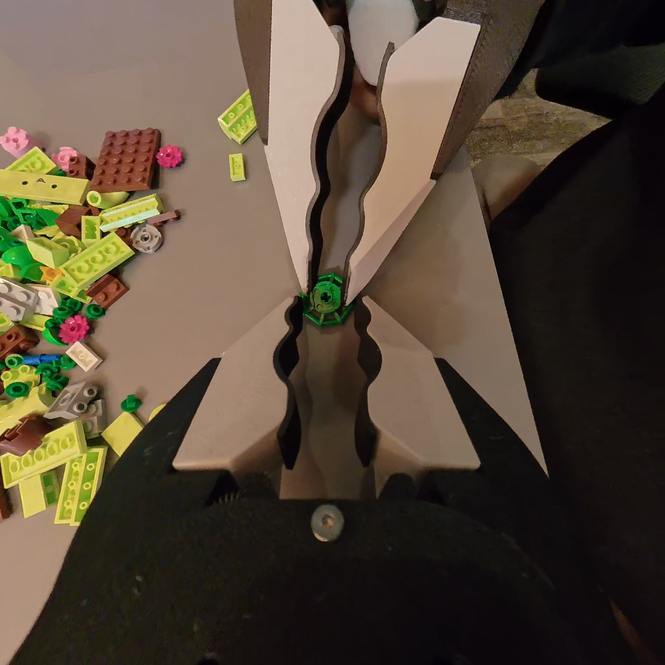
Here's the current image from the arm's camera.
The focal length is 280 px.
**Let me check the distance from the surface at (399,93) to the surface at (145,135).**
Around 16.4 cm, point to point.

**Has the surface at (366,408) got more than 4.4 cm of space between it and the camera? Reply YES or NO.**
YES

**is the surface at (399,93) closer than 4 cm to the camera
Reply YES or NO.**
NO

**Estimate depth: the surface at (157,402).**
Around 14.3 cm.

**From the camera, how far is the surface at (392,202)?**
10.7 cm, roughly.

